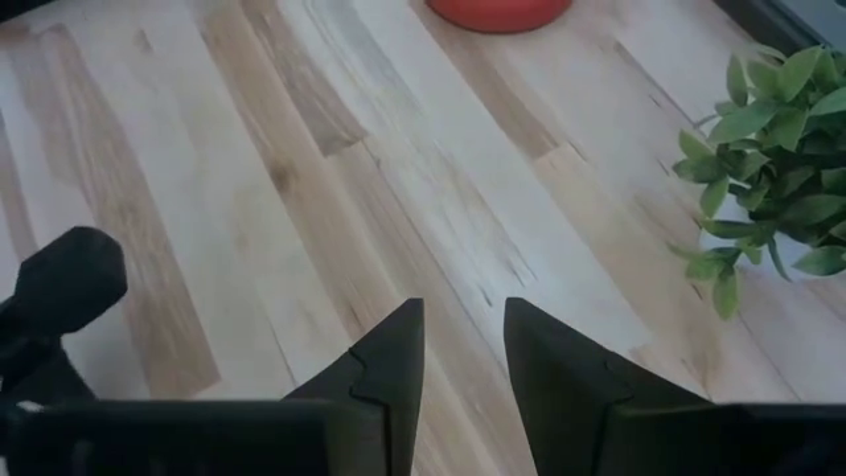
- fingertip approach distance the plant (centimetres): 10.8
- lateral correction for the plant (centimetres): 15.4 to the right
